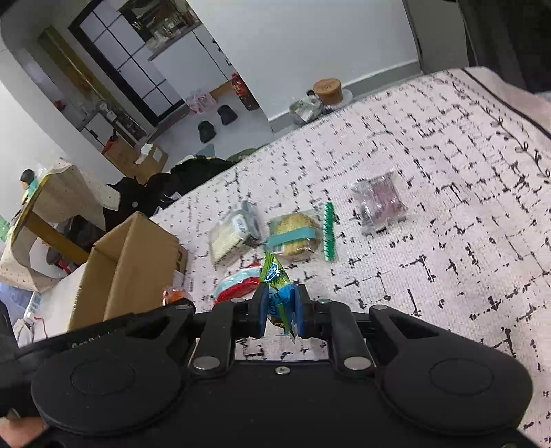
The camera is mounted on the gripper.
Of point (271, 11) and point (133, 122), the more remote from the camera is point (133, 122).
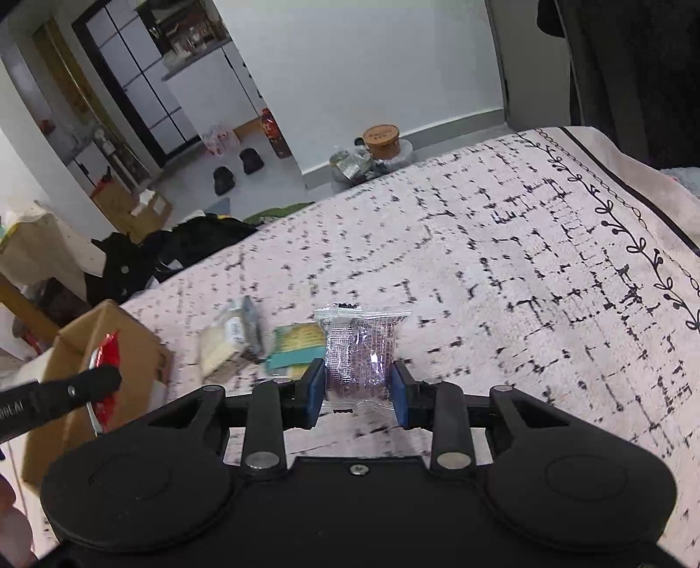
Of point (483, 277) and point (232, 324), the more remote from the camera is point (232, 324).
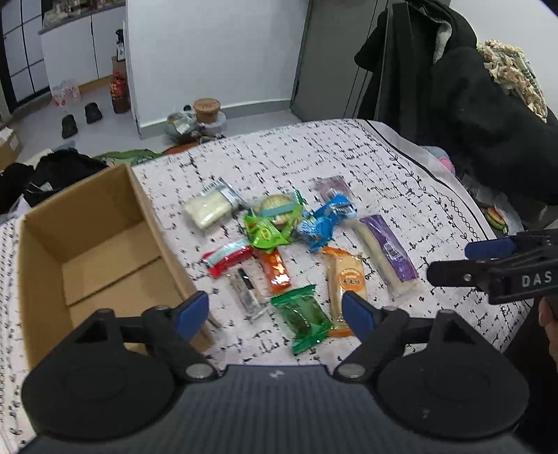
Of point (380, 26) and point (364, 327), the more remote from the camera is point (380, 26).
